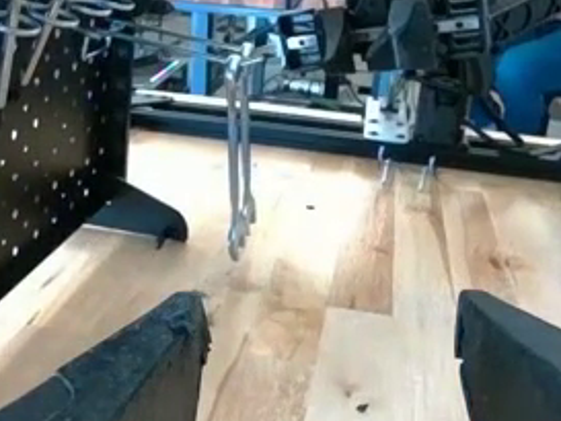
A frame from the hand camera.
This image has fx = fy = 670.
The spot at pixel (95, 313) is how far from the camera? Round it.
Depth: 16 inches.

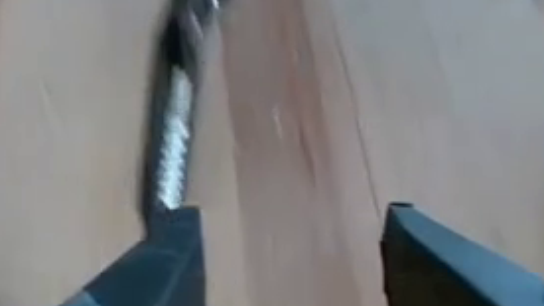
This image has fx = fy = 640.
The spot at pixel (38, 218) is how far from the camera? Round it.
Depth: 7 inches.

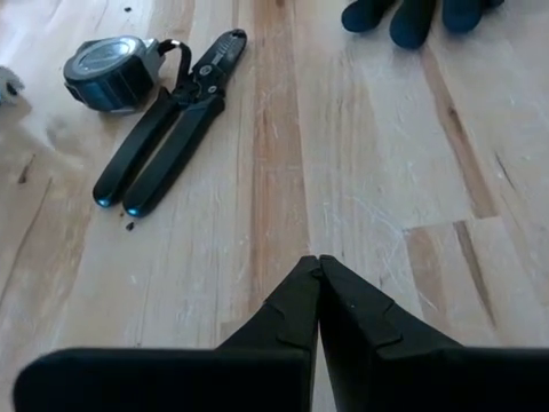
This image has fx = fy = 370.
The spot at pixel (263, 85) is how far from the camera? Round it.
Depth: 10 inches.

